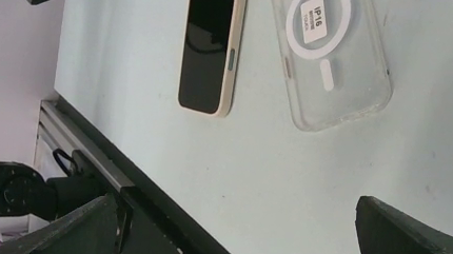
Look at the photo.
The distance separating the small label located at (313, 12) from the fingertips is 19.3 cm.
